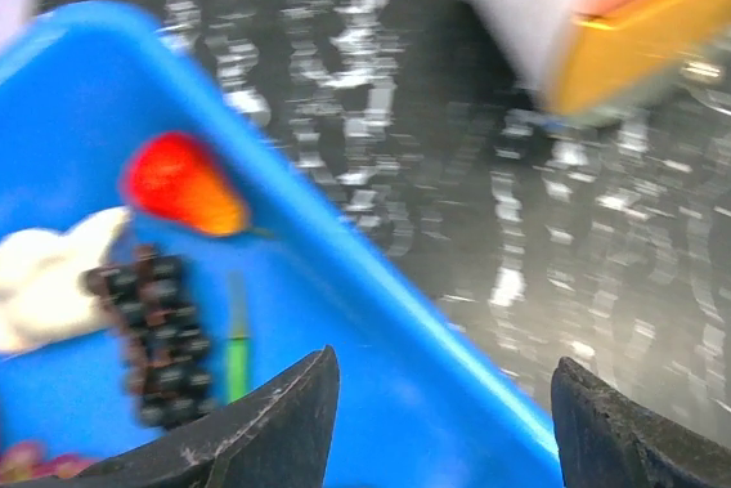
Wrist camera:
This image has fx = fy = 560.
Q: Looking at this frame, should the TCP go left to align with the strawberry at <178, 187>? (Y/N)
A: Y.
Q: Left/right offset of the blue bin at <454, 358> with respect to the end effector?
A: Right: 0.4 centimetres.
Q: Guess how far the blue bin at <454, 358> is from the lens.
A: Approx. 26.3 centimetres.
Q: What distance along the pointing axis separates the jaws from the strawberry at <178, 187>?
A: Approx. 19.7 centimetres.
